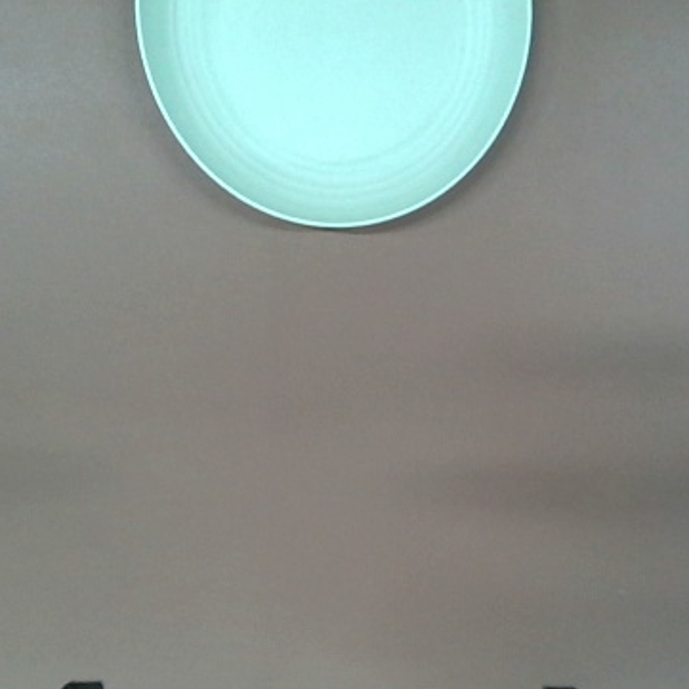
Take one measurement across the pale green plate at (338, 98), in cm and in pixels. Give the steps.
Actual size ≈ 21.0 cm
Edge pixels: (157, 100), (514, 100)
Size in the image = 514 - 157 = 357 px
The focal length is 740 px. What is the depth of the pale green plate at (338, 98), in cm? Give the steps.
Distance from the camera = focal length × actual size / size in the image = 740 × 21.0 / 357 = 43.5 cm
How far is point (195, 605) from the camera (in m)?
0.565
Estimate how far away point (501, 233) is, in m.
0.479
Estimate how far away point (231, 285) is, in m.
0.488
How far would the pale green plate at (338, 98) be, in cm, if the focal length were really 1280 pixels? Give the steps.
Distance from the camera = focal length × actual size / size in the image = 1280 × 21.0 / 357 = 75.3 cm
